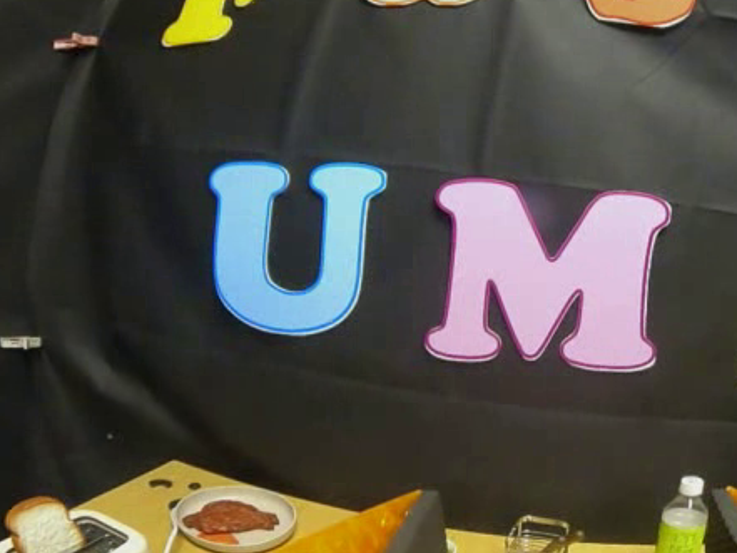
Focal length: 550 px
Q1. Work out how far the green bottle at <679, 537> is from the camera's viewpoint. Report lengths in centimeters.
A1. approximately 51.2cm

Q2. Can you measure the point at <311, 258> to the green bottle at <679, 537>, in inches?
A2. approximately 27.9in

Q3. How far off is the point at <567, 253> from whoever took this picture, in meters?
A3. approximately 0.754m

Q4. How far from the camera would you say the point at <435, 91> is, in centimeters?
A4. approximately 81.1cm

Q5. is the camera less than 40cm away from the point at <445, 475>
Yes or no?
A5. no

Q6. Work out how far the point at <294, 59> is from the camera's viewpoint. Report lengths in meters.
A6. approximately 0.898m

